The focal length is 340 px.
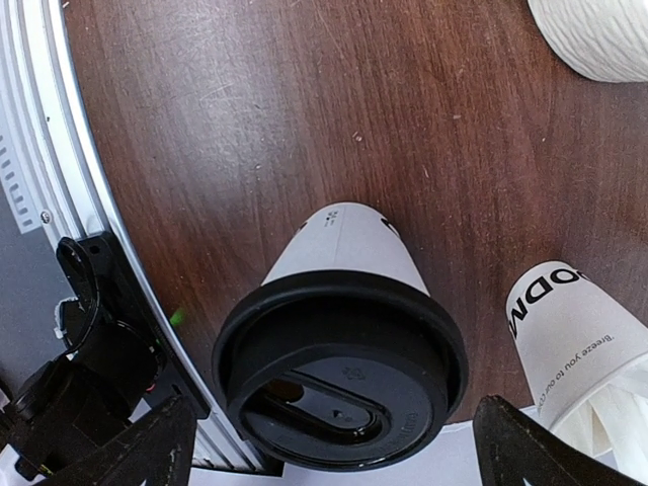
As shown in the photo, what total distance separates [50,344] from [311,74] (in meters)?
0.384

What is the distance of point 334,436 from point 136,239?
0.628ft

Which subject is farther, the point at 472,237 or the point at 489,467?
the point at 472,237

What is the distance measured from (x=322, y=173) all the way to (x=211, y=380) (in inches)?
8.14

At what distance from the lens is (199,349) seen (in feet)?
0.844

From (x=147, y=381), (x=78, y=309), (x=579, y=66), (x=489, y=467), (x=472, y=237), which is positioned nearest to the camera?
(x=489, y=467)

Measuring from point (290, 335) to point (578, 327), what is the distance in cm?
14.7

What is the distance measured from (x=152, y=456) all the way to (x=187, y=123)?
0.560 ft

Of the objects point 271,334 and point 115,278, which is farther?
point 115,278

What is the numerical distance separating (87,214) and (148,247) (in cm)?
5.8

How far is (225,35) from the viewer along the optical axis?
0.519 feet

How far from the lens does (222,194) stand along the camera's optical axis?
198 millimetres

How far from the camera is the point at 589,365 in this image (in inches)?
4.61

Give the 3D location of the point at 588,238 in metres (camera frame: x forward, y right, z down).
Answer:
(0.190, 0.179, -0.001)

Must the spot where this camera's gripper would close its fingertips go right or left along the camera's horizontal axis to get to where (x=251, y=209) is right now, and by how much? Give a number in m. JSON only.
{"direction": "left", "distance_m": 0.048}

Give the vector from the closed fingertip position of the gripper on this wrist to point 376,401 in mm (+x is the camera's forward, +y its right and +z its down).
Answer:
(1, 12, -7)

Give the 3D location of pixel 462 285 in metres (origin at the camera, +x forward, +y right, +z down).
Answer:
(0.213, 0.087, 0.029)

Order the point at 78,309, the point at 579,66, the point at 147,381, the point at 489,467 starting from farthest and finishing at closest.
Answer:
the point at 78,309 > the point at 147,381 > the point at 579,66 > the point at 489,467

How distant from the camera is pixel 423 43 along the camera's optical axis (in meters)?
0.153

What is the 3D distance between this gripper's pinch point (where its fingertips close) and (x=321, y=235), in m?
0.073

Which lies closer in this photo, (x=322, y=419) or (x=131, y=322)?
(x=322, y=419)

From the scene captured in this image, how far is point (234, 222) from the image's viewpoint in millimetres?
206

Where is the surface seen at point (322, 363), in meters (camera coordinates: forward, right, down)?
(0.088, -0.002, 0.033)

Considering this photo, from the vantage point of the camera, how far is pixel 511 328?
7.91 inches

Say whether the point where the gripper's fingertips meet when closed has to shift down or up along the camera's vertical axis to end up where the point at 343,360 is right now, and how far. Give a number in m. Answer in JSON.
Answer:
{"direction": "up", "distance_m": 0.023}

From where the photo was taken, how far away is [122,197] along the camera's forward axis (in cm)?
20.4

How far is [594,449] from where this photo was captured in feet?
0.329
